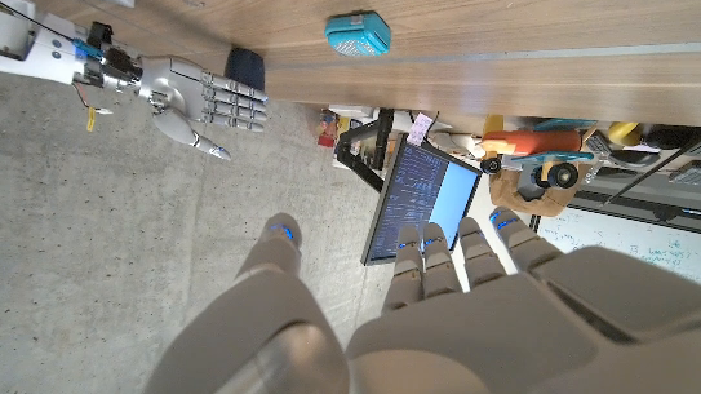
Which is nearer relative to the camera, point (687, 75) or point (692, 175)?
point (687, 75)

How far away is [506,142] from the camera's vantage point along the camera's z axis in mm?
684

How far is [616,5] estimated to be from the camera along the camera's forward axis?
0.252m

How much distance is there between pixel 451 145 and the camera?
1161mm

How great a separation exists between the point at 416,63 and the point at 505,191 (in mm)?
1529

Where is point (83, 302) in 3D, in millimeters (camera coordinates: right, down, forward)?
(-737, 274, 838)

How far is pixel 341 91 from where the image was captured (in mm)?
738

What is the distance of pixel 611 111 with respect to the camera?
1.521 feet

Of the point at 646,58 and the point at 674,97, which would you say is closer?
the point at 646,58

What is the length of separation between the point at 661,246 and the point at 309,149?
1.920 metres

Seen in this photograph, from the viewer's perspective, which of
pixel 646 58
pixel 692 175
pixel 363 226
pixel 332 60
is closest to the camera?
pixel 646 58

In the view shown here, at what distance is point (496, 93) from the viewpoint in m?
0.511

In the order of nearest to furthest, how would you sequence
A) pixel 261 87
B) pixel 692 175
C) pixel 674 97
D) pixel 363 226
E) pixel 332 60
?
pixel 674 97, pixel 332 60, pixel 261 87, pixel 692 175, pixel 363 226

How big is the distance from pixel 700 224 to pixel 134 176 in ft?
8.073

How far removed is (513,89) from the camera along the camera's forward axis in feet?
1.584

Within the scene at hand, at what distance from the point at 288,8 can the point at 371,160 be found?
80.0 centimetres

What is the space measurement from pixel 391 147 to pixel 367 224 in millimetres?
800

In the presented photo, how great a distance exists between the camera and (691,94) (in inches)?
13.81

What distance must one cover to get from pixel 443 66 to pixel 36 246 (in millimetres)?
1003

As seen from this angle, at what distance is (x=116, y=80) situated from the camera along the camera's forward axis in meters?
0.472

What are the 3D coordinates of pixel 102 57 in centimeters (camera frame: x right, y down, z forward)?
(-34.3, -17.6, 44.7)

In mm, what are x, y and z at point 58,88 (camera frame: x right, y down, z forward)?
(-683, -230, 757)

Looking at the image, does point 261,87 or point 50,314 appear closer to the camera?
point 261,87
